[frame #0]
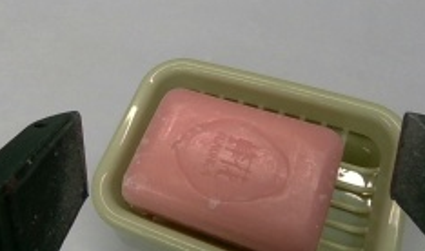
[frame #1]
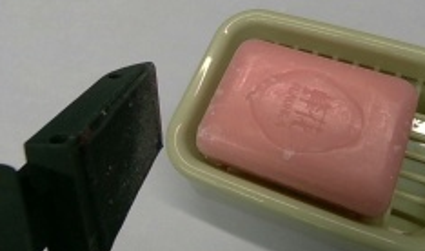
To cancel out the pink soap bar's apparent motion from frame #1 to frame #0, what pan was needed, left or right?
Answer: Left.
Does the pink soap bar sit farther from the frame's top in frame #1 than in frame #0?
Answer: No.
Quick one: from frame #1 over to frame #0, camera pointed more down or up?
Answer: Up.
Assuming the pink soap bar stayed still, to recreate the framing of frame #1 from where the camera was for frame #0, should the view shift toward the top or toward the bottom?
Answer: Toward the bottom.
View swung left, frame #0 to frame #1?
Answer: Yes.
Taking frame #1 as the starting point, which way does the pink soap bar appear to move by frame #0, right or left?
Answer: Left.
